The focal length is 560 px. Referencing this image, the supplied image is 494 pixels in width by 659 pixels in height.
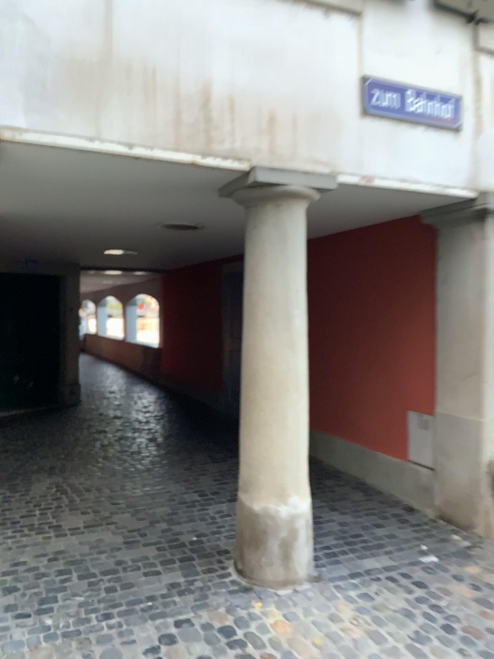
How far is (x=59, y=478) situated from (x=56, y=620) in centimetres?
208

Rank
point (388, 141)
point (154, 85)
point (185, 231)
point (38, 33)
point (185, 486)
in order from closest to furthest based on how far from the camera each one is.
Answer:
1. point (38, 33)
2. point (154, 85)
3. point (388, 141)
4. point (185, 486)
5. point (185, 231)

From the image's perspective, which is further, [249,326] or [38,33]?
[249,326]

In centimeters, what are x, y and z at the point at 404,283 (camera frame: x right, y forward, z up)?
(124, 437, 31)

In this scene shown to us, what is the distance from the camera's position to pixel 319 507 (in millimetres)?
4160

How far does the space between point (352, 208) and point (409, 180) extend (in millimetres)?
696

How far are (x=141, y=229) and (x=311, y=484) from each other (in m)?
2.60

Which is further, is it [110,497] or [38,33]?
[110,497]

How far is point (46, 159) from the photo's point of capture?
2.63 meters

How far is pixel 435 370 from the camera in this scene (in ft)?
13.5

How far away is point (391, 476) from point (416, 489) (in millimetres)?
319

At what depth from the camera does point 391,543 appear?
11.6ft

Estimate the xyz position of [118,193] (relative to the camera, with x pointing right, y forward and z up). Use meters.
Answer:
(-0.76, 3.32, 0.77)

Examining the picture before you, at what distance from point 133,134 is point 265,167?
0.67 meters

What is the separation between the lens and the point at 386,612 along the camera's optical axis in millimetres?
2752

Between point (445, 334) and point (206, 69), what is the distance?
7.97 ft

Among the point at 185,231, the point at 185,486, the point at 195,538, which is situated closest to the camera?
the point at 195,538

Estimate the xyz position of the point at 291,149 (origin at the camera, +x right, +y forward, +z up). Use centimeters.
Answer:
(24, 293, 91)

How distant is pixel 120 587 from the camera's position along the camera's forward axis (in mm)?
2918

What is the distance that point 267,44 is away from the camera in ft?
9.43

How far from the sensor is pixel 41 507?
3984 mm

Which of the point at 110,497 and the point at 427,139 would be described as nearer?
the point at 427,139

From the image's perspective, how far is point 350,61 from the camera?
10.1 ft
